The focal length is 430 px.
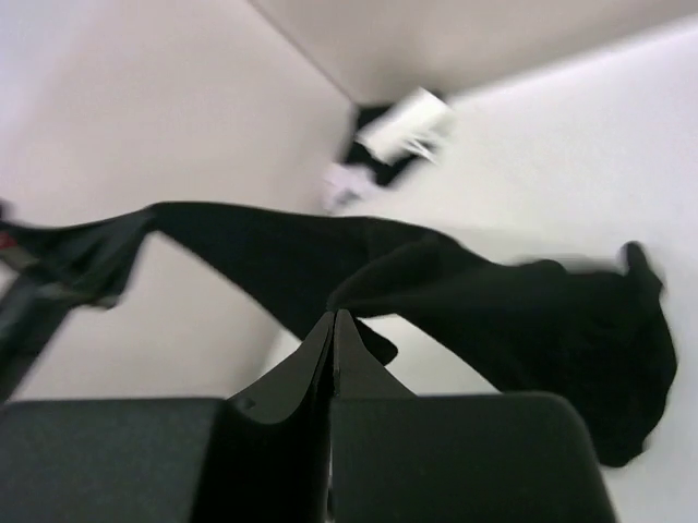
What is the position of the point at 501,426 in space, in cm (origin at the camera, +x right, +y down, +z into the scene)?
(1.1, 1.2, 3.2)

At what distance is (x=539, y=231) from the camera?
548 millimetres

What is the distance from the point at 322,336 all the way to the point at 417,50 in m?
0.811

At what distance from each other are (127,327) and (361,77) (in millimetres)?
698

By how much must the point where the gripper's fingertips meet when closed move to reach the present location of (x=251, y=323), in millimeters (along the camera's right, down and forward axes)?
(-208, 104, 766)

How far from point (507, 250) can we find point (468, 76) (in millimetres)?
411

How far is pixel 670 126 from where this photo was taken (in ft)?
1.589

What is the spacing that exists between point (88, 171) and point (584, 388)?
0.776 metres

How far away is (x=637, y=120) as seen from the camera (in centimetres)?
52.0

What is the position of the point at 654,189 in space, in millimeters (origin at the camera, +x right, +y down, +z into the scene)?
(334, -84, 465)

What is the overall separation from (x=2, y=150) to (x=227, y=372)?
539 millimetres

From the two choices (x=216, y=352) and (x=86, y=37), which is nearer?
(x=86, y=37)

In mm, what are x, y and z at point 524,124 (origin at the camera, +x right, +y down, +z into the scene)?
(266, -217, 656)

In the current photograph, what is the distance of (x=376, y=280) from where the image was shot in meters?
0.230

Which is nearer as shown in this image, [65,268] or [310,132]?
[65,268]

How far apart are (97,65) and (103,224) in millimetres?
495

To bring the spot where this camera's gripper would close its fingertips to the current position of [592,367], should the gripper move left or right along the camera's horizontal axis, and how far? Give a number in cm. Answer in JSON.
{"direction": "right", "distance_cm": 21.4}

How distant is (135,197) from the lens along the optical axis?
30.00 inches

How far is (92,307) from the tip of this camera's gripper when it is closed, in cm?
31.5

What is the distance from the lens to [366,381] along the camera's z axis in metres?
0.086

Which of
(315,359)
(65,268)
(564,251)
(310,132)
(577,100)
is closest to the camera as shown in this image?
(315,359)

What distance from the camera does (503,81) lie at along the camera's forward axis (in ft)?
2.431

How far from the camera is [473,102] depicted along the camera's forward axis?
775 mm

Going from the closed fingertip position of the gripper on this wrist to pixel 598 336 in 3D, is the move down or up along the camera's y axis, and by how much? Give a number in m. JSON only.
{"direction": "down", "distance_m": 0.043}

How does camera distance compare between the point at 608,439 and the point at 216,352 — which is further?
the point at 216,352

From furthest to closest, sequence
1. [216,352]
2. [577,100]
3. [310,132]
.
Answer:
[310,132] → [216,352] → [577,100]

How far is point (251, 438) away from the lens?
43 millimetres
